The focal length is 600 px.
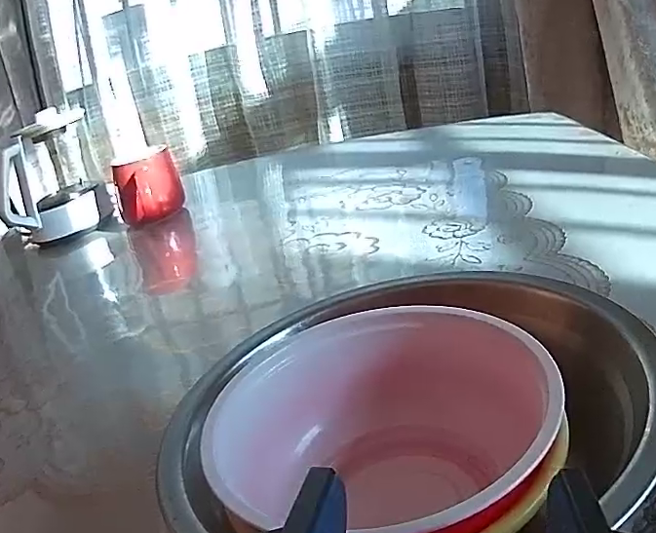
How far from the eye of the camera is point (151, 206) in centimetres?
73.5

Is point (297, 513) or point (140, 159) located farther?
point (140, 159)

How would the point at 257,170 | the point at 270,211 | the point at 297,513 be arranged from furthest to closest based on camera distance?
the point at 257,170
the point at 270,211
the point at 297,513

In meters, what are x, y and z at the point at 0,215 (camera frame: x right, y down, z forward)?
(-0.443, -0.075, 0.718)

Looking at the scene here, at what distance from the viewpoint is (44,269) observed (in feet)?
2.259

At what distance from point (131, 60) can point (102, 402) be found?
990 mm

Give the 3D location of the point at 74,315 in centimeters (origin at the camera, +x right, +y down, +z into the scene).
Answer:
(-24.3, 4.1, 53.3)

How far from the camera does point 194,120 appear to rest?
1.239 meters

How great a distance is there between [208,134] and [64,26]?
434 mm

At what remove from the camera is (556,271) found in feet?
1.356

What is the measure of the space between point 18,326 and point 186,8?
895 mm

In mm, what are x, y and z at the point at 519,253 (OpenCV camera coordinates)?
(149, -11, 453)

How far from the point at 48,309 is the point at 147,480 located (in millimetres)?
338

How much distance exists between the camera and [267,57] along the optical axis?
3.872 feet

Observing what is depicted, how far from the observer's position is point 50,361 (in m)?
0.457

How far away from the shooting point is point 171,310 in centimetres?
49.2

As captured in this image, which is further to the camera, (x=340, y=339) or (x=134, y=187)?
(x=134, y=187)

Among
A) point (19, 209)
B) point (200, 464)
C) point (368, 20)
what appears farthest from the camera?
point (368, 20)

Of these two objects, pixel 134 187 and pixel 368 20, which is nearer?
pixel 134 187

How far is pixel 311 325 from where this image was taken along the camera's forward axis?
0.793 feet

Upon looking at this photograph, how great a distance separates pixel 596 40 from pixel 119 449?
1.041 meters

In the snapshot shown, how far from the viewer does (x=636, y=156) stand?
64.5cm

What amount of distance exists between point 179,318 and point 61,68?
943mm
